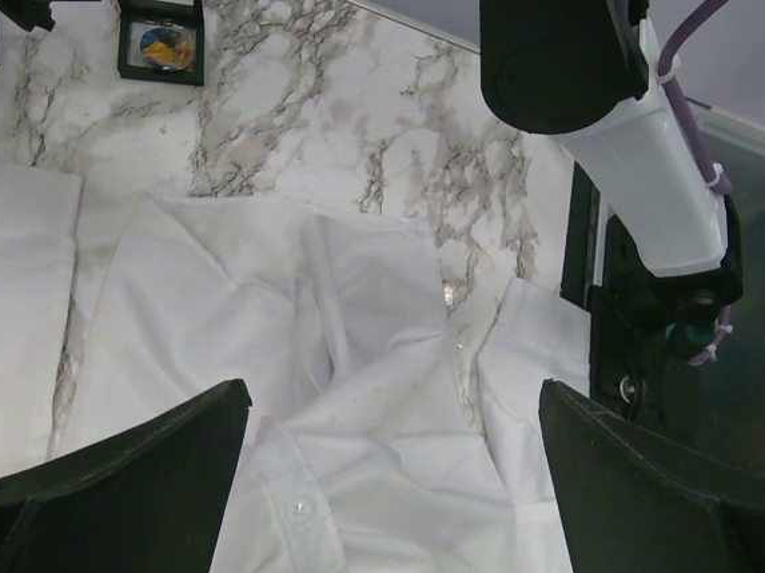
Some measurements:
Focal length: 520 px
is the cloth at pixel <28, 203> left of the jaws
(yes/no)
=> Yes.
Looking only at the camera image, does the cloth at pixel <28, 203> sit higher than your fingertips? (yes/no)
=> Yes.
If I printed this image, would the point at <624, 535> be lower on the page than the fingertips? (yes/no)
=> Yes.
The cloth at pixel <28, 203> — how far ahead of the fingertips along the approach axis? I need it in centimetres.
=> 24.8cm forward.
